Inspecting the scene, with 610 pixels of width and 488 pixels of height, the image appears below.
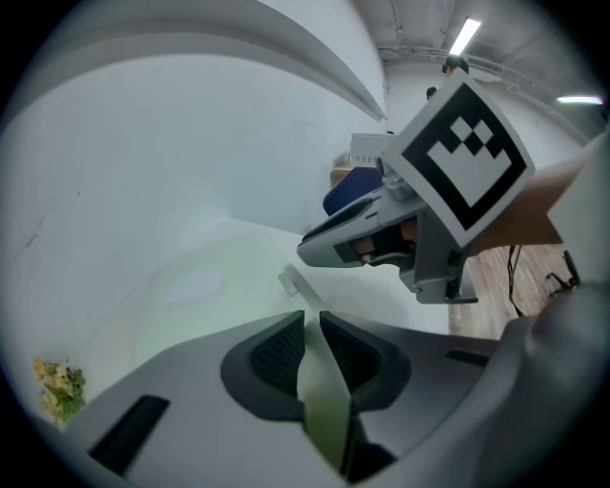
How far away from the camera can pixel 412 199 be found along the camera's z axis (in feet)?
0.212

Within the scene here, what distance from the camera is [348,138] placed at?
1157 mm

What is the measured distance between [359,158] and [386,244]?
1035 mm

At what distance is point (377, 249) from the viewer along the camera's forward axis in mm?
98

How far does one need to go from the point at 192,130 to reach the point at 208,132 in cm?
5.0

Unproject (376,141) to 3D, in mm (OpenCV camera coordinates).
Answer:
(462, -668, 768)

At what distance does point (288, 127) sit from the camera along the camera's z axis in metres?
0.561

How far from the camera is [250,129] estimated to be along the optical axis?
0.420 metres

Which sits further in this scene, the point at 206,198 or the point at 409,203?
the point at 206,198

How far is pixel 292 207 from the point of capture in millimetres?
756

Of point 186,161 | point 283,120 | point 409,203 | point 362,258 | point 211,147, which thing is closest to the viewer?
point 409,203

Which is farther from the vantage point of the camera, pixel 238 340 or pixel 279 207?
pixel 279 207

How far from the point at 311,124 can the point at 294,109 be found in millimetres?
168

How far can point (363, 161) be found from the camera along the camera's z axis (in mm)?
881

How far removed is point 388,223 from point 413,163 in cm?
3.2

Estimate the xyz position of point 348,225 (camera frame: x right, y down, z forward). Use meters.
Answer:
(0.034, -0.015, 0.112)

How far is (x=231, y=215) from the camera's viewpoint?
0.473 metres

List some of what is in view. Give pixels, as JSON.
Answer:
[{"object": "strip", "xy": [319, 382]}]
